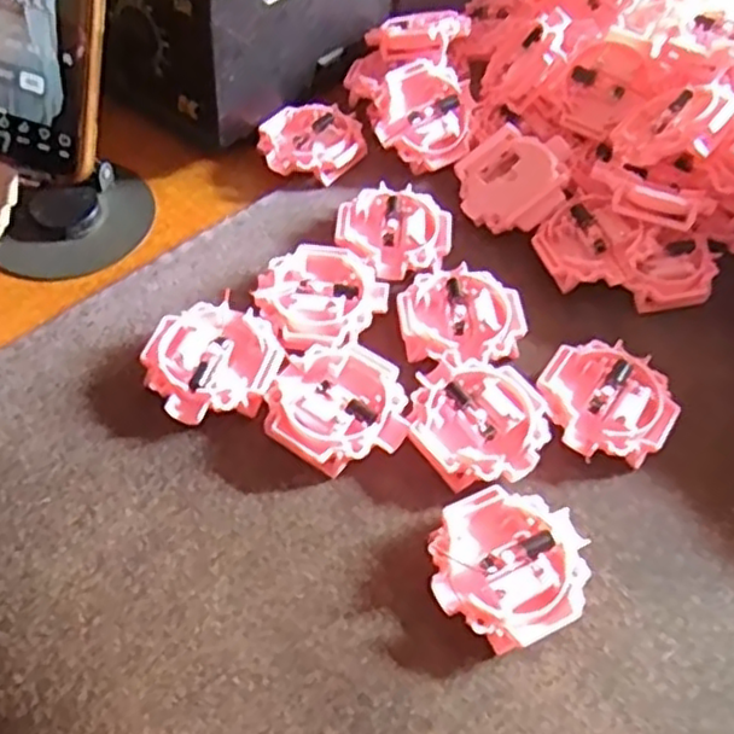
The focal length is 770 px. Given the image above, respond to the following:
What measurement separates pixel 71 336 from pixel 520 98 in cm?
25.2

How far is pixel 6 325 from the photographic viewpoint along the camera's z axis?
33.3 centimetres

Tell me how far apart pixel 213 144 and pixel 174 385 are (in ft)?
0.500

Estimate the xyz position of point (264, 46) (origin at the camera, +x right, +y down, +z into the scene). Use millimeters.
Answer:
(-50, -156, 376)

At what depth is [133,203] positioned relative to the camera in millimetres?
382

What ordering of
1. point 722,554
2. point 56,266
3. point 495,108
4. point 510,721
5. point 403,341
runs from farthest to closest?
point 495,108 > point 56,266 > point 403,341 > point 722,554 > point 510,721

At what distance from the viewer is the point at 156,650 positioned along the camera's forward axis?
0.252 metres

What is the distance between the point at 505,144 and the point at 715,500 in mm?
193

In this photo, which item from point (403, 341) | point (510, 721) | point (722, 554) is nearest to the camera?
point (510, 721)

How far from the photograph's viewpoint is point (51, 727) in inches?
9.39

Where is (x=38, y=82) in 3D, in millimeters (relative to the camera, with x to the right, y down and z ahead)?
(-126, -109, 296)

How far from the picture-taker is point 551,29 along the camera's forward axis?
390mm

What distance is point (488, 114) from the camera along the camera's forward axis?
40.8 centimetres

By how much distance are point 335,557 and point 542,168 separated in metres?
0.209

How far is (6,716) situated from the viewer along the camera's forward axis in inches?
9.50

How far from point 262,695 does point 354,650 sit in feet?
0.108

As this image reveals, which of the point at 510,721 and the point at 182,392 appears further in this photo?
the point at 182,392

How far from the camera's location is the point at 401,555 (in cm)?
27.7

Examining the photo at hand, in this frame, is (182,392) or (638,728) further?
(182,392)

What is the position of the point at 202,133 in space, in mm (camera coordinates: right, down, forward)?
(-84, -119, 392)

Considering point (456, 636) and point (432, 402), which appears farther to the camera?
point (432, 402)

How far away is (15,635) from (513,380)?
0.201 m

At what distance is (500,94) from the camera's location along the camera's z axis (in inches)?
15.97
